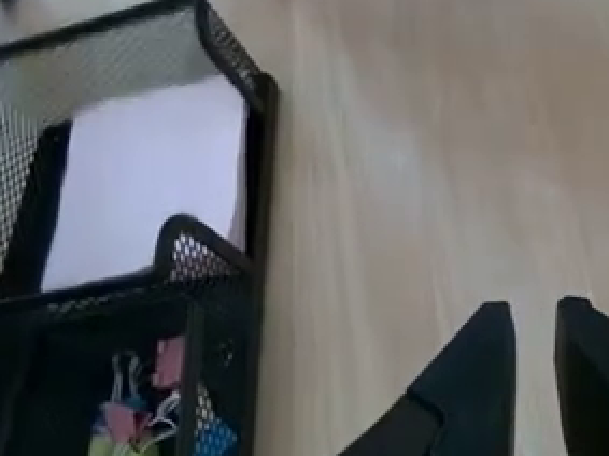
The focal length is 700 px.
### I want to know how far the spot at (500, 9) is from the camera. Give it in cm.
Approximately 25 cm

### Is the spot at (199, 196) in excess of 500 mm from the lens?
Nope

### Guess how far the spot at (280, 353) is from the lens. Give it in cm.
Approximately 23 cm

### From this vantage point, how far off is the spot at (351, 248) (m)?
Approximately 0.23 m

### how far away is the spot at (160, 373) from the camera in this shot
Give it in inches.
Approximately 9 in

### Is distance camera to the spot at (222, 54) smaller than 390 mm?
Yep

